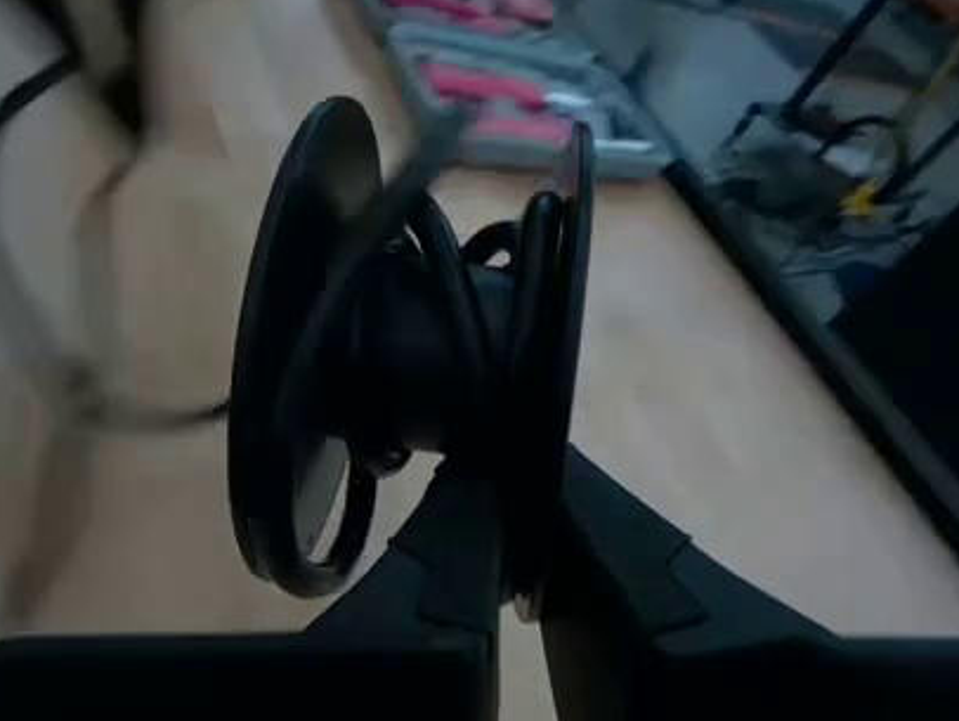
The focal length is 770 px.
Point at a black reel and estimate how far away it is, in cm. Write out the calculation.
Position in the image: (409, 339)
Endpoints: (237, 337), (572, 376)
Span in pixels = √((572 - 237)² + (376 - 337)²) = 337 px
True span ≈ 4.4 cm
Distance = focal length × true span / span in pixels = 770 × 4.4 / 337 = 10.1 cm
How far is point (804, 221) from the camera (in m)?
2.452
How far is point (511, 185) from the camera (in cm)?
49.9
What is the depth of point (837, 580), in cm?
38.6
